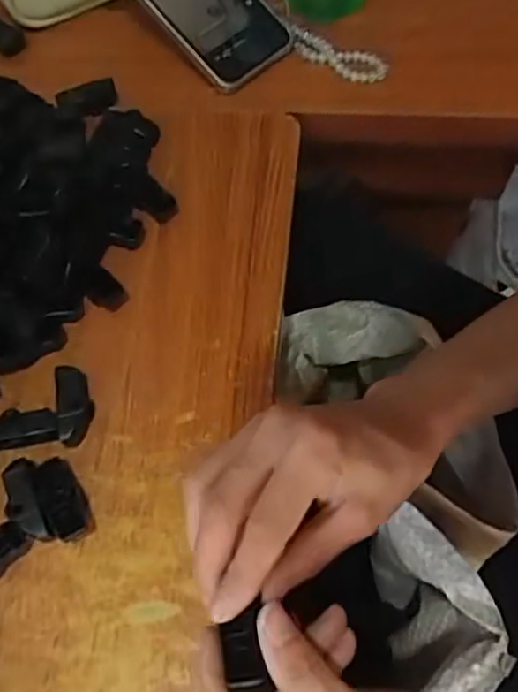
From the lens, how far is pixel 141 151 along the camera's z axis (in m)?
0.45

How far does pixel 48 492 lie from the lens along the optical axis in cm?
33.8

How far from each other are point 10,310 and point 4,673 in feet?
0.65

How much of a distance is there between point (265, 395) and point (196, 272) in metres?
0.10

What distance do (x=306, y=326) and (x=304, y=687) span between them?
1.091 ft

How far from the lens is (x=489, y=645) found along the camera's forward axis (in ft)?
1.09

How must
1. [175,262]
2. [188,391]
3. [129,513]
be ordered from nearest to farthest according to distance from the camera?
[129,513] → [188,391] → [175,262]

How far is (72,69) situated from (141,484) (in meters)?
0.37

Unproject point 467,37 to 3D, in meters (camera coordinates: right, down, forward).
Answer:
(0.171, -0.254, 0.524)

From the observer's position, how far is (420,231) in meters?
0.61

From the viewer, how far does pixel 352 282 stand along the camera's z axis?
501 millimetres

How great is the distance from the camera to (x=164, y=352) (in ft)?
1.28

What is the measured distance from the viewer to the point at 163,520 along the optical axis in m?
0.34

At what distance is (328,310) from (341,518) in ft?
0.91

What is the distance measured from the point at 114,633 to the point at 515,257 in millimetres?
891

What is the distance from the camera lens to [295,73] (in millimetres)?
502

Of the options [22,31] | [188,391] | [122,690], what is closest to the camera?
[122,690]

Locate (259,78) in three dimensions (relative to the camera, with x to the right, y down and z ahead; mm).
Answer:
(0, -213, 494)

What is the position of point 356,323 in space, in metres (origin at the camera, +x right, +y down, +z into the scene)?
(0.077, -0.018, 0.504)

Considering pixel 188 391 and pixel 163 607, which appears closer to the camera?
pixel 163 607

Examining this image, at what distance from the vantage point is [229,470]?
27.0cm

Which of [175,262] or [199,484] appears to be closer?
[199,484]

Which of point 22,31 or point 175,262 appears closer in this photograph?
point 175,262
